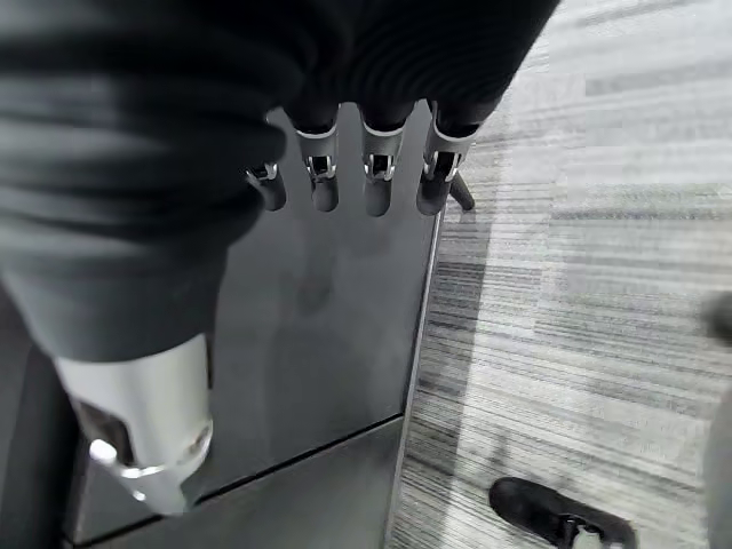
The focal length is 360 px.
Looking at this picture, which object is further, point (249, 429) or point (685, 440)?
point (685, 440)

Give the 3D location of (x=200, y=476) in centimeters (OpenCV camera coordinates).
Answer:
(-3.4, 4.2, 8.3)

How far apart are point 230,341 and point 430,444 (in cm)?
54.6

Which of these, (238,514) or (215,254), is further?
(238,514)

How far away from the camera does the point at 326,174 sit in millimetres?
169

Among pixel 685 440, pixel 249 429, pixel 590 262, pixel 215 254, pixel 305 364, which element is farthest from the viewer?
pixel 590 262

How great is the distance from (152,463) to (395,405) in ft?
1.044

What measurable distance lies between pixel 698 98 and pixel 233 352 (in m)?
0.705

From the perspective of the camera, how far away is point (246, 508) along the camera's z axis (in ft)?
0.692

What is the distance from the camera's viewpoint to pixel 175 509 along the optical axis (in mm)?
85

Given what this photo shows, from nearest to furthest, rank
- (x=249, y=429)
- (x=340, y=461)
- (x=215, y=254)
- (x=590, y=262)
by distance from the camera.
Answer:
(x=215, y=254)
(x=249, y=429)
(x=340, y=461)
(x=590, y=262)

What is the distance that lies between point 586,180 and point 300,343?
0.561 m

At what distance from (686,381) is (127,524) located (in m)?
0.616

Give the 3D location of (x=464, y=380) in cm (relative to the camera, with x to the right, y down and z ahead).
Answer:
(19.8, 15.3, 61.8)

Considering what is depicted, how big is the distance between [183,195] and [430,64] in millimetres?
56

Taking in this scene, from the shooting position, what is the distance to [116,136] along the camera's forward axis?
4.4 centimetres

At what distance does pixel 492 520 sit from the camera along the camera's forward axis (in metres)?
0.565

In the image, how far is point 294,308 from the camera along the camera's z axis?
0.730 feet

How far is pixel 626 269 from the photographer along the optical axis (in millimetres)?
520

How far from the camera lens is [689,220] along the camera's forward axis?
1.611 ft

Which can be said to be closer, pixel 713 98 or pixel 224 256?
pixel 224 256

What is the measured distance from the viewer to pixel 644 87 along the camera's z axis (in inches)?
21.41

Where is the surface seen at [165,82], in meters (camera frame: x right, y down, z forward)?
(-0.022, -0.025, 0.044)
